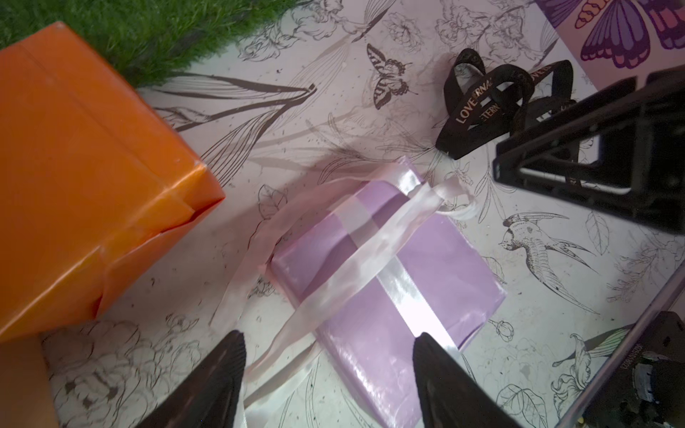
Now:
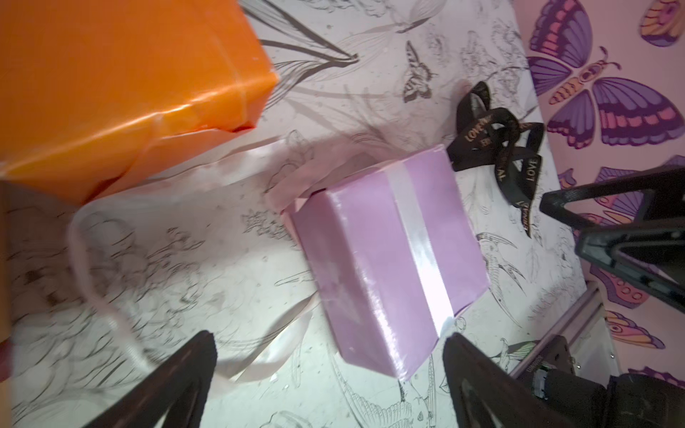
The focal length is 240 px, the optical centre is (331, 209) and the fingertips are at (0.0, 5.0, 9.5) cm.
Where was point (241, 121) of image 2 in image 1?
[190, 212]
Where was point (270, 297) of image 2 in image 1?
[271, 355]
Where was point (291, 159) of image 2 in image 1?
[266, 214]
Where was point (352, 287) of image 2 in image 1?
[326, 345]
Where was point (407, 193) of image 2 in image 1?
[366, 228]
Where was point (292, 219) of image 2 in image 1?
[272, 276]
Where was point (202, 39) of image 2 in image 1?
[126, 165]
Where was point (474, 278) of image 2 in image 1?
[479, 294]
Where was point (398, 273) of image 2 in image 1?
[372, 318]
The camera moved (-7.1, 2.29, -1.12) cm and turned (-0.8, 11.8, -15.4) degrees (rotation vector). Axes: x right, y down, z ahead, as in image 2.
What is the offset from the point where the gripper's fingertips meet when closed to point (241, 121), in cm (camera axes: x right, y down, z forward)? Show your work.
Same point in image 1: (190, 212)
Lens distortion: small
With the camera's turn undone = (190, 212) rotated by (0.8, -11.8, 15.4) degrees = (119, 158)
Parallax in x = 119 − 241 = -122 px
Pixels from centre = 119 − 331 = -212 px
Depth = (focal length × move right − pixels from centre × move ahead) ÷ parallax = (240 × (-7.1) − (-212) × (-1.12)) ÷ (-122) = (-1704 − 237.44) ÷ (-122) = -1941.44 ÷ (-122) = 15.9 cm
Right of the camera ≈ -5.9 cm
Down from the camera ≈ -5.5 cm
From the fingertips = (right, down, depth) − fingertips = (-5.9, -5.5, 15.9) − (0.0, 5.0, 9.5) = (-5.9, -10.5, 6.4) cm
Would the fingertips close on that exact spot? no
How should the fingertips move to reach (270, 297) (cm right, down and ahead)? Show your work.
Same point in image 1: (271, 355)
Lens distortion: small
With the camera's turn undone = (271, 355) rotated by (0.8, -11.8, 15.4) degrees = (175, 334)
Parallax in x = 175 − 270 = -95 px
Pixels from centre = 175 − 331 = -156 px
Depth = (focal length × move right − pixels from centre × move ahead) ÷ parallax = (240 × (-7.1) − (-156) × (-1.12)) ÷ (-95) = (-1704 − 174.72) ÷ (-95) = -1878.72 ÷ (-95) = 19.8 cm
Right of the camera ≈ -5.0 cm
Down from the camera ≈ 6.7 cm
From the fingertips = (right, down, depth) − fingertips = (-5.0, 6.7, 19.8) − (0.0, 5.0, 9.5) = (-5.0, 1.7, 10.3) cm
Would the fingertips close on that exact spot? no
